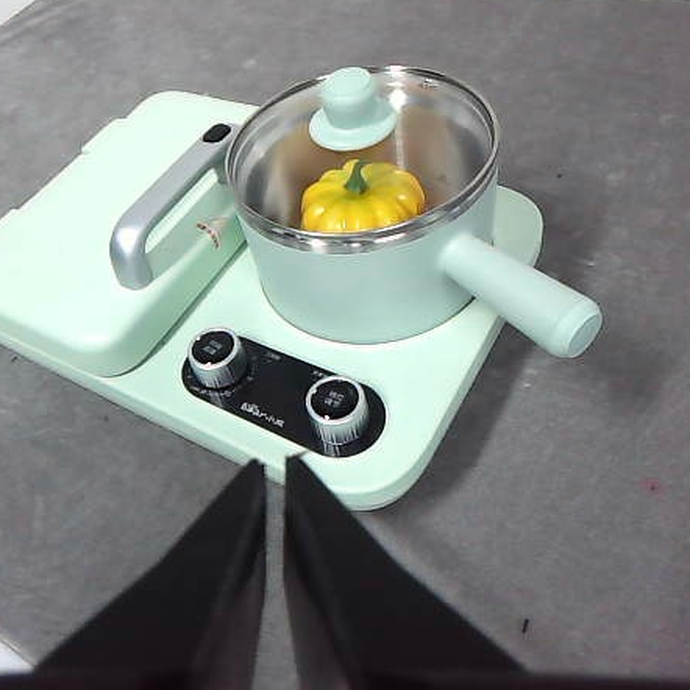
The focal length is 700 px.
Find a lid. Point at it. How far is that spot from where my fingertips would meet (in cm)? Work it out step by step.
Where the fingertips would meet: pixel (277, 482), depth ≈ 12.3 cm
Lid: pixel (361, 135), depth ≈ 39.1 cm
Ahead = object depth - fingertip depth = 39.1 - 12.3 = 26.8 cm
Right of the fingertips ≈ 4.9 cm
Down from the fingertips ≈ -12.9 cm
Distance = √(ahead² + right² + down²) = √(26.8² + 4.9² + (-12.9)²) = 30.1 cm
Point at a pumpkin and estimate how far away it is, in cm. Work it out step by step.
Pixel: (364, 199)
Edge pixels: (302, 200), (423, 190)
Apparent size = √((423 - 302)² + (200 - 190)²) = 121 px
True size ≈ 7.7 cm
Distance = focal length · true size / apparent size = 700 · 7.7 / 121 = 44.5 cm
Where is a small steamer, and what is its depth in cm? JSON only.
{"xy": [377, 275], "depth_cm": 38.0}
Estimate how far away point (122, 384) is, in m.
0.446
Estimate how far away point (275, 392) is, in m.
0.413
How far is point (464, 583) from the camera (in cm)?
37.8
